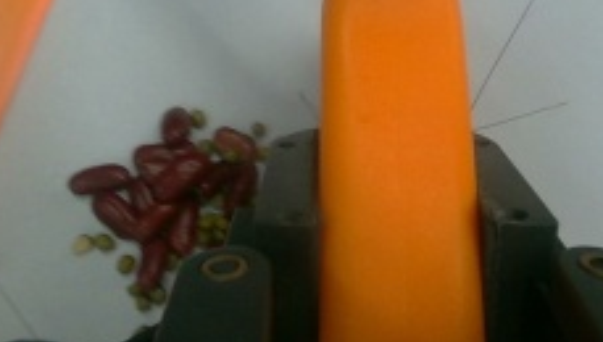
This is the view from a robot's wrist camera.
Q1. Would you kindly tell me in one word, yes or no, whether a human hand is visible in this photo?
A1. No

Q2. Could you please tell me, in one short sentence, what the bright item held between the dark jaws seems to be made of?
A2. It seems to be made of smooth plastic.

Q3. At what distance from the camera does the spot at pixel 167,190 appear?
A3. 5.8 inches

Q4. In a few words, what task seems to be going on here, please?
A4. Possibly sweeping or gathering up beans.

